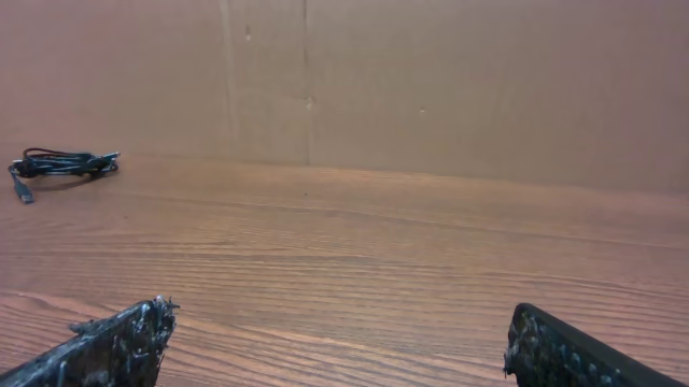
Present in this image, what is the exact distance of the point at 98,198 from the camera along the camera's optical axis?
0.531 meters

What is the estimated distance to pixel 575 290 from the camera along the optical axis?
0.351m

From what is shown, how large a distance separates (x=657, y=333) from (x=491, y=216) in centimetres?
21.0

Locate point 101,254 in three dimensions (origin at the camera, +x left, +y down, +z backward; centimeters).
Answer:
(28.2, 7.3, -40.7)

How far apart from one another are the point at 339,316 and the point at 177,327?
0.146 metres

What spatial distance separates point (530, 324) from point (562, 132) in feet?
1.821

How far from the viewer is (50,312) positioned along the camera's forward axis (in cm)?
32.7

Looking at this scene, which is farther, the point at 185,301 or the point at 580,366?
the point at 185,301

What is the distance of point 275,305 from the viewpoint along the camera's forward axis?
0.335 meters

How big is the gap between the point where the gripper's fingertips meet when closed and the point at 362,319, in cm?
24.0

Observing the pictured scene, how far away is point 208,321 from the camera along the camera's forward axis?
31.7cm

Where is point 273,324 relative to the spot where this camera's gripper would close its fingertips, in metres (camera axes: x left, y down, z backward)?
(0.061, 0.085, -0.220)

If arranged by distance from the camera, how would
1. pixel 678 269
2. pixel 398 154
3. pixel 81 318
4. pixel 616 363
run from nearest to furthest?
pixel 616 363 → pixel 81 318 → pixel 678 269 → pixel 398 154

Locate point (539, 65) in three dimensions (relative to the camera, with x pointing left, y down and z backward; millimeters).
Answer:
(-291, -186, -507)

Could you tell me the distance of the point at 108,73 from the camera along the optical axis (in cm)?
64.2

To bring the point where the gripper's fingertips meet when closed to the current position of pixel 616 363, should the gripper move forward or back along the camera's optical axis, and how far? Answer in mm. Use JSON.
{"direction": "back", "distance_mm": 32}

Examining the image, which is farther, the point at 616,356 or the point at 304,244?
the point at 304,244

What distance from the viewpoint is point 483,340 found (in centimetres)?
29.9

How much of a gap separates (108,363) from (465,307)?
1.042ft

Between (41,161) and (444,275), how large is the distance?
24.81 inches

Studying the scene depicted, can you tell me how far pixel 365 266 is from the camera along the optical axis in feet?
1.270

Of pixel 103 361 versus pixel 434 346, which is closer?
pixel 103 361

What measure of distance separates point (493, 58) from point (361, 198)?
0.940 ft

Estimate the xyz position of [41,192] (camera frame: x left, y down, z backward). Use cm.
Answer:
(47.8, 0.2, -55.1)

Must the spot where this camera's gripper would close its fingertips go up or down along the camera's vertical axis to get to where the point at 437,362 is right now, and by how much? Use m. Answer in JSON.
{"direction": "down", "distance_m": 0.103}

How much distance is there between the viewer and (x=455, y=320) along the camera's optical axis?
1.044ft

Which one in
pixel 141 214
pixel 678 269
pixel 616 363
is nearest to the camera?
pixel 616 363
